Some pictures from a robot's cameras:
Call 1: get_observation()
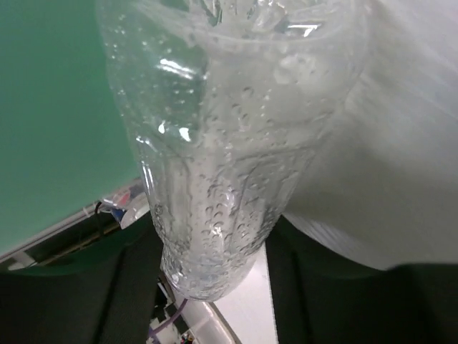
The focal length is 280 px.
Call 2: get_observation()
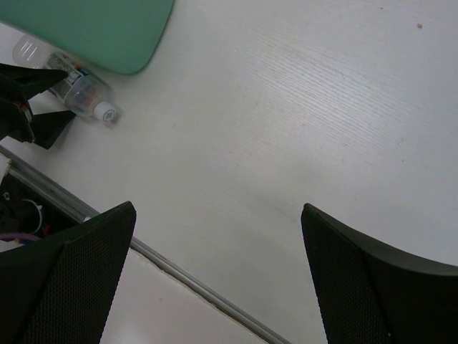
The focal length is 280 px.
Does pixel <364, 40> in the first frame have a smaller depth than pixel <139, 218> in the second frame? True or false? true
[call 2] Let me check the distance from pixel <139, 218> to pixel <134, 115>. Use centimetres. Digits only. 17.8
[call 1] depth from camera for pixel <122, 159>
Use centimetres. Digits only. 14.8
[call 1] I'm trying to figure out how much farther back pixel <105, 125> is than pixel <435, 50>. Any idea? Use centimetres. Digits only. 6.2
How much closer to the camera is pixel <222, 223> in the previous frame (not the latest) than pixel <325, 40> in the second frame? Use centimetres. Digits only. 30.5
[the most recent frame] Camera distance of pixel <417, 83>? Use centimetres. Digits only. 37.0
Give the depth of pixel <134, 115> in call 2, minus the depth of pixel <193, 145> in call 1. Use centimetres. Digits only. 40.1
